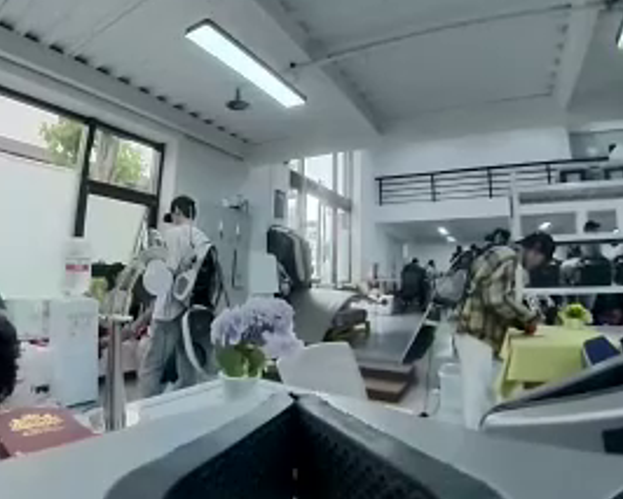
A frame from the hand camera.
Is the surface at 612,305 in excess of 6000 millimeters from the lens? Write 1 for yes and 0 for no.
0
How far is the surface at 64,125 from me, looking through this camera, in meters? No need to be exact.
Roughly 2.75 meters from the viewpoint.
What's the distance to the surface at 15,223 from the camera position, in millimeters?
The camera is 2412 millimeters from the surface at 15,223.
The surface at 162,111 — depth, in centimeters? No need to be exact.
332 centimeters or so.
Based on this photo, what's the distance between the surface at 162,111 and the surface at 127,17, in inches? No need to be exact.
approx 54 inches
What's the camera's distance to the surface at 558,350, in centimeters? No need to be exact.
Depth: 166 centimeters.
